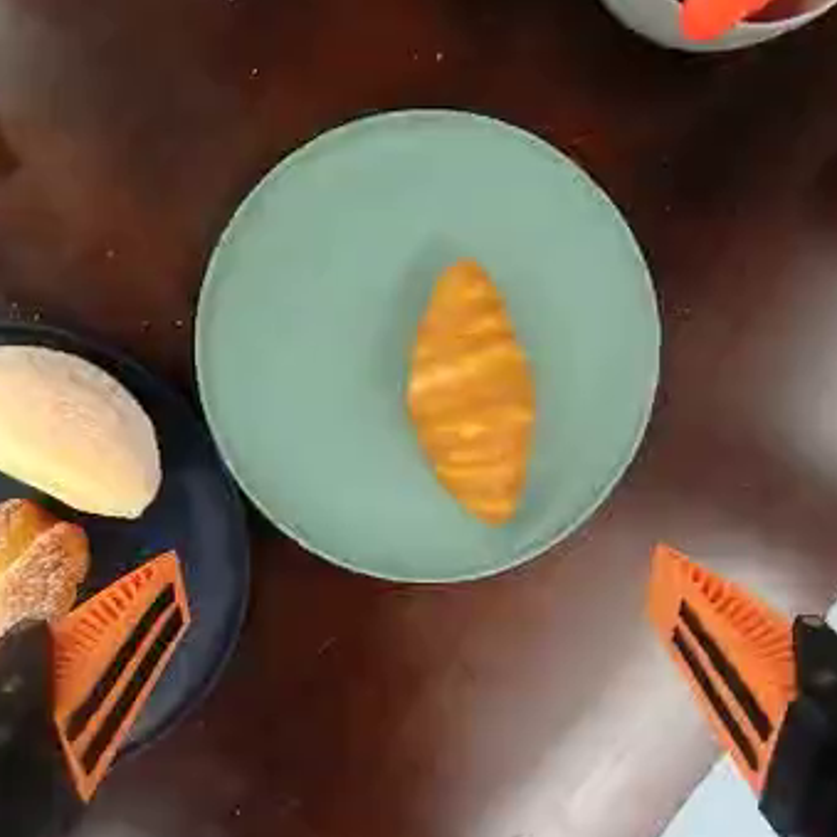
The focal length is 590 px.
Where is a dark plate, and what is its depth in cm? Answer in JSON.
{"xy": [216, 618], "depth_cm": 34.0}
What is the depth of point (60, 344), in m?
0.316
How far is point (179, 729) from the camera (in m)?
0.354
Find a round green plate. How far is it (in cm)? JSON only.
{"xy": [307, 339], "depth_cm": 32.0}
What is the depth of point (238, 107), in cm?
31.5
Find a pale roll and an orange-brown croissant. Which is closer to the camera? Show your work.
Pale roll: pixel (50, 428), depth ≈ 27.2 cm
Orange-brown croissant: pixel (467, 391), depth ≈ 30.8 cm
Comparison: 27.2 < 30.8
Answer: pale roll
